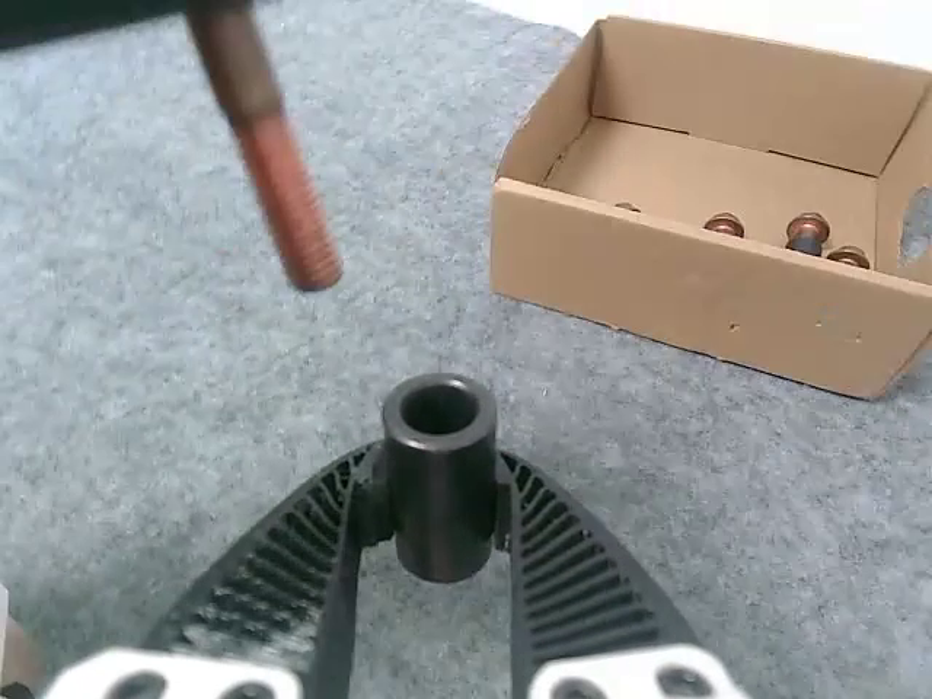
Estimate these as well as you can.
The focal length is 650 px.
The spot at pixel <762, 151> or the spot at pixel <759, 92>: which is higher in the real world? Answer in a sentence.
It's the spot at pixel <759, 92>.

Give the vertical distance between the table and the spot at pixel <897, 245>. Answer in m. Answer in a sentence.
It's 0.019m up.

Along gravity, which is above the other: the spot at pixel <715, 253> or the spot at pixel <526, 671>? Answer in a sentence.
The spot at pixel <526, 671> is higher.

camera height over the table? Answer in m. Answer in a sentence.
The camera is at 0.242m.

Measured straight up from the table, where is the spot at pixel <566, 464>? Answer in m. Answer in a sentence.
Its height is 0.000m.

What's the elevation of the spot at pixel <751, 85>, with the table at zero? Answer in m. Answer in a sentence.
Its height is 0.040m.

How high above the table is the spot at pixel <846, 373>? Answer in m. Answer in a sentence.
It's 0.017m up.

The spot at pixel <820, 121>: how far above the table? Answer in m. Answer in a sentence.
Its height is 0.029m.

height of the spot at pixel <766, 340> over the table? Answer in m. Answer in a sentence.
Its height is 0.020m.

